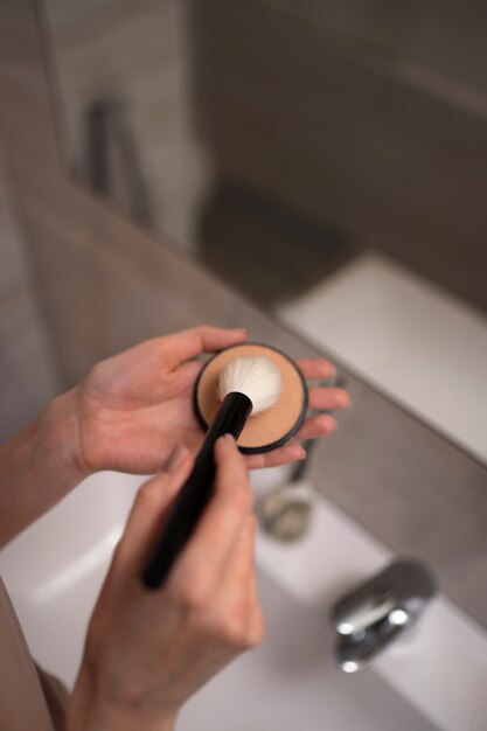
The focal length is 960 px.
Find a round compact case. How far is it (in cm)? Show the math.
Position in the image: (266, 420)
Edge pixels: (201, 371), (301, 422)
Size in pixels = sqrt((301 - 201)**2 + (422 - 371)**2) = 112 px
True size ~ 7.0 cm
Depth = focal length * true size / size in pixels = 960 * 7.0 / 112 = 60.0 cm
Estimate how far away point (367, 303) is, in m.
0.76
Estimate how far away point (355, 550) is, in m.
0.76
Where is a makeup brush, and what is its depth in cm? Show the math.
Position in the image: (231, 418)
Edge pixels: (147, 586), (264, 355)
Size in pixels = sqrt((264 - 147)**2 + (586 - 355)**2) = 259 px
True size ~ 14.0 cm
Depth = focal length * true size / size in pixels = 960 * 14.0 / 259 = 51.9 cm
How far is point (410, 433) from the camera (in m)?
0.69
